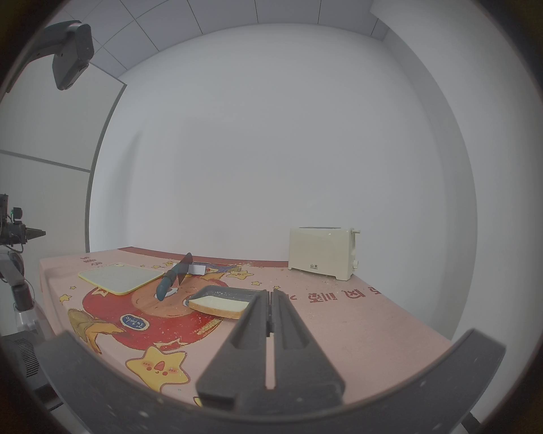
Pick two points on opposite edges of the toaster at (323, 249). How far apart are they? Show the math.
Real size ≈ 15.1 cm
Edge pixels: (322, 274), (324, 226)
Apparent size = sqrt((324 - 322)^2 + (274 - 226)^2) = 48 px
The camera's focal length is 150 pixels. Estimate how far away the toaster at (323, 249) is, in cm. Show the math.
Depth = focal length * real size / apparent size = 150 * 15.1 / 48 = 47.2 cm
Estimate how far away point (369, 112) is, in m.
0.66
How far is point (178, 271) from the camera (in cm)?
31.5
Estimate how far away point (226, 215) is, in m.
0.68
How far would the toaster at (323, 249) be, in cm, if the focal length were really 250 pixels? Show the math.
Depth = focal length * real size / apparent size = 250 * 15.1 / 48 = 78.6 cm
